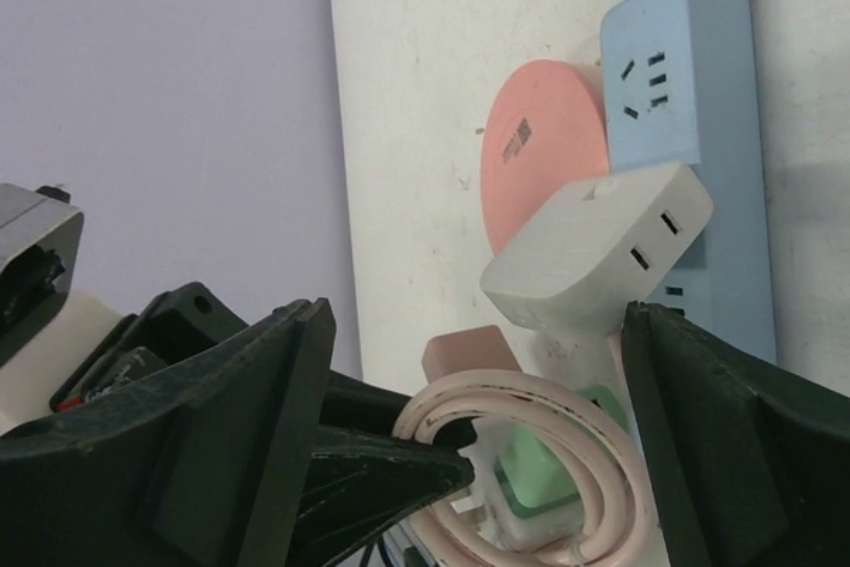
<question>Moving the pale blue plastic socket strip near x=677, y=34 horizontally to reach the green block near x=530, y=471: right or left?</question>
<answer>left</answer>
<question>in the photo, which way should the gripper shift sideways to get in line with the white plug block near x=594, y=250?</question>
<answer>right</answer>
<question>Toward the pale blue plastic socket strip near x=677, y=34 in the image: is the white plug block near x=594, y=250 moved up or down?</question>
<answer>up</answer>
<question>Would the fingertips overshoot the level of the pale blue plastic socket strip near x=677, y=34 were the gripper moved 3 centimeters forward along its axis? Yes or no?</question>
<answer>no</answer>
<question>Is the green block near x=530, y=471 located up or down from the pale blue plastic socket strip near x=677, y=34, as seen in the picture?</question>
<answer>down</answer>
